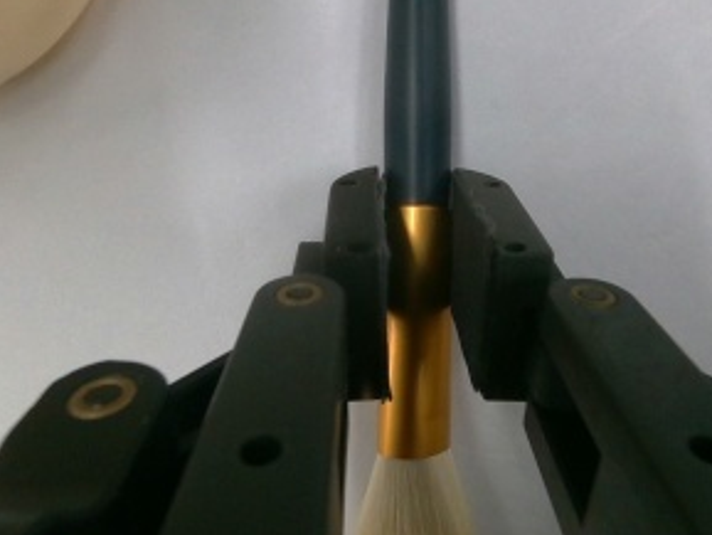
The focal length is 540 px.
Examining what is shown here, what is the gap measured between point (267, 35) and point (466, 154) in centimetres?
4.8

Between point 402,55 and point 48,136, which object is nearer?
point 402,55

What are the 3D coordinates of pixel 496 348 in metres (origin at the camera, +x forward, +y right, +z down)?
(0.083, 0.022, 0.013)

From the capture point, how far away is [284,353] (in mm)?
68

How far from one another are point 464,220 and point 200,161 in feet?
0.188

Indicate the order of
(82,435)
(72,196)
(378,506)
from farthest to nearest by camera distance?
(72,196) → (378,506) → (82,435)

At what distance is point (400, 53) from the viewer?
9.6cm

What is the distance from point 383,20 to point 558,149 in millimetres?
44

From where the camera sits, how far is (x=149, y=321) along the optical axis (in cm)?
11.4

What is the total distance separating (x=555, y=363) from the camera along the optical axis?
0.075 metres

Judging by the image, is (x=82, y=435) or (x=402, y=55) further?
(x=402, y=55)

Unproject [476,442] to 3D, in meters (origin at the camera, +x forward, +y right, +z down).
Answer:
(0.107, 0.025, 0.035)

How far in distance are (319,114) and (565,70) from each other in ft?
0.168

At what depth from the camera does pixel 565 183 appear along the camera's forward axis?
0.107 metres

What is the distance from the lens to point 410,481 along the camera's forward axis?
0.095 m

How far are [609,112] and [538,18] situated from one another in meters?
0.024

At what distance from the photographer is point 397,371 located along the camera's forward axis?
96 millimetres

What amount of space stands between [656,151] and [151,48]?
4.19 inches

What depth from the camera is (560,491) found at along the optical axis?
74mm

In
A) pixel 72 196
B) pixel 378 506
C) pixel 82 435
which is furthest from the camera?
pixel 72 196

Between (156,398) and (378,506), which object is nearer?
(156,398)

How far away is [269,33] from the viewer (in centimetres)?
11.2

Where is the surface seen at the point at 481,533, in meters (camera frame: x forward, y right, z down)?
(0.108, 0.026, 0.055)
